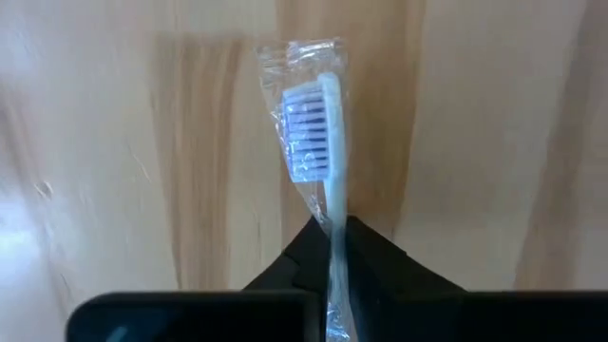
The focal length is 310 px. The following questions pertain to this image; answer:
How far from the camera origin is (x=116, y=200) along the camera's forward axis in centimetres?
11.1

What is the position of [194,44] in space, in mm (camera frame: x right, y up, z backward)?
(-34, 40, -94)

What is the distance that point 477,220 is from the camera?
0.348ft

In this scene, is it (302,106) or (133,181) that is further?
(133,181)

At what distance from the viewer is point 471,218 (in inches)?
4.17

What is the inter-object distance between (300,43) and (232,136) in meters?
0.04

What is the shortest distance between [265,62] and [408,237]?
76 mm

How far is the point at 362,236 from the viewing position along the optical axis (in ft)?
0.29

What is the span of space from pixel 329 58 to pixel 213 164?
0.05m

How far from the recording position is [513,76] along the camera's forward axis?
9.1 centimetres

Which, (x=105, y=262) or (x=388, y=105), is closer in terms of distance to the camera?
(x=388, y=105)

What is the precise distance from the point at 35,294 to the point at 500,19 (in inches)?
7.70

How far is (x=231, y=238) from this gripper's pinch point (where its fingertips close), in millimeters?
38

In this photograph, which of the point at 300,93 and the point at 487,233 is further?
the point at 487,233

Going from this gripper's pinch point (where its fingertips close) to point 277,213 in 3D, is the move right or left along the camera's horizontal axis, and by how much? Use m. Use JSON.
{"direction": "left", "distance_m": 0.020}

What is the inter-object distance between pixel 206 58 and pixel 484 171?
0.10 metres

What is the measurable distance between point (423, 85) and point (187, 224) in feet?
0.31

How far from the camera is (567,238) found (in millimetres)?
106

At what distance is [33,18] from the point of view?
95 mm

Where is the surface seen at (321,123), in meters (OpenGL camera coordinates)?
(0.004, 0.014, -0.086)

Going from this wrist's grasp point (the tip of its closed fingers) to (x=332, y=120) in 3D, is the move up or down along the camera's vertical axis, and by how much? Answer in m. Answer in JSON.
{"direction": "up", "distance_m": 0.034}

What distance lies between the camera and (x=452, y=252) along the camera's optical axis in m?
0.11

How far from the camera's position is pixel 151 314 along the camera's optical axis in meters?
0.04

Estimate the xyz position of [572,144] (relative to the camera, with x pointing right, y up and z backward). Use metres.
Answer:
(0.084, 0.009, -0.096)

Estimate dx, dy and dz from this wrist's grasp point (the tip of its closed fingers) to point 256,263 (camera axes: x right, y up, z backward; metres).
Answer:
(-0.029, -0.015, -0.006)
